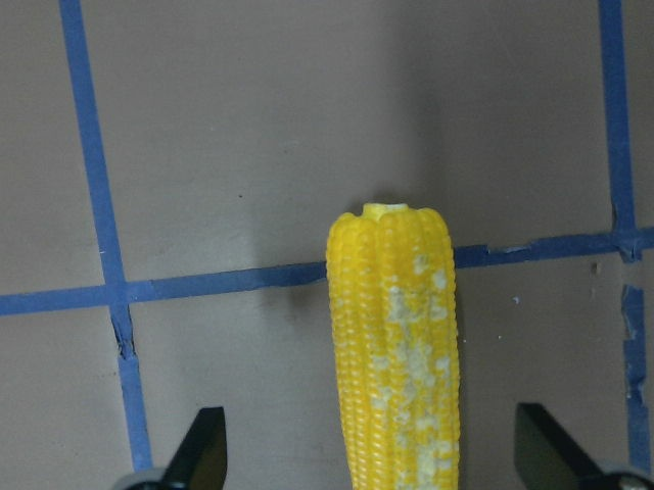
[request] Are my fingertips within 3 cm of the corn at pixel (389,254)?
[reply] No
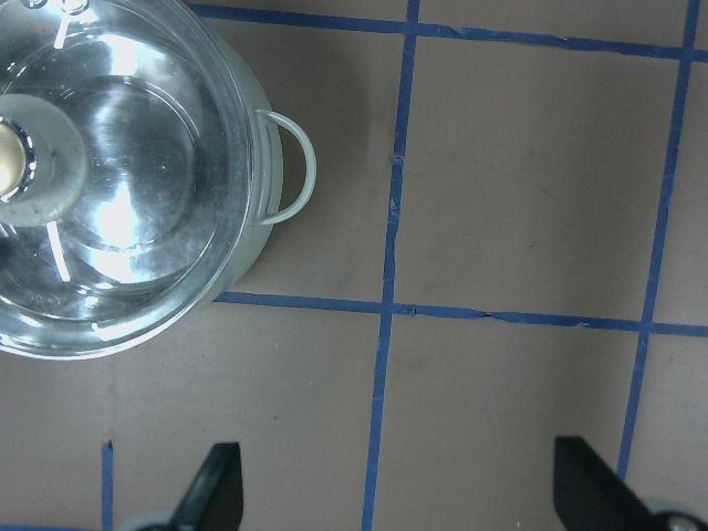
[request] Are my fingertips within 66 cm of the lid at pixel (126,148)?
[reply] Yes
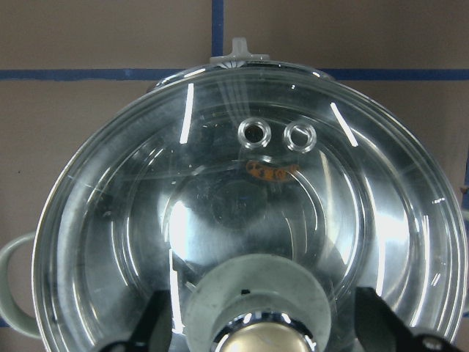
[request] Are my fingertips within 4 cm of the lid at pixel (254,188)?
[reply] No
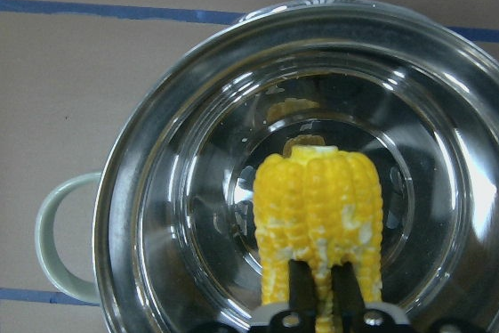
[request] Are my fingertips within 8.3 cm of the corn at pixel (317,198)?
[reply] Yes
